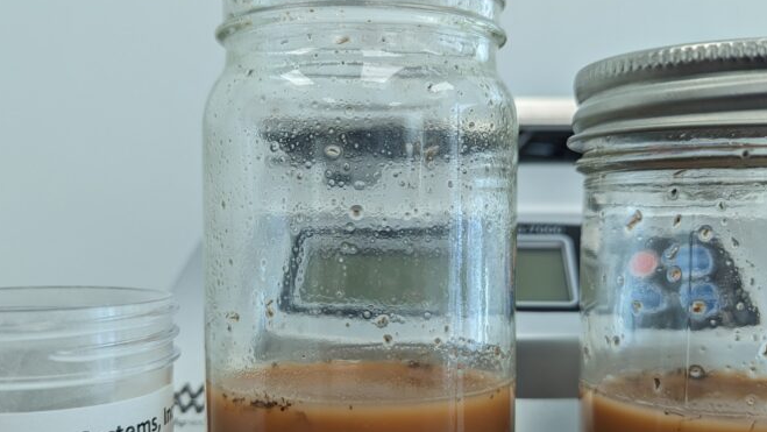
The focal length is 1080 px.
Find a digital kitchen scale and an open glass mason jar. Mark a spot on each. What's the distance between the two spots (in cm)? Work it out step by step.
Digital kitchen scale: at (532, 298), depth: about 36.8 cm
Open glass mason jar: at (361, 255), depth: about 27.0 cm
Gap across the image: about 5.6 cm
Depth gap = 36.8 - 27.0 = 9.8 cm
Total distance = sqrt(gap across the image^2 + depth gap^2) = sqrt(5.6^2 + 9.8^2) = 11.3 cm
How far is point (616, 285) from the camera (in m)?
0.268
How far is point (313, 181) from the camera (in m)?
0.265
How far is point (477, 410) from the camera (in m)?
0.255
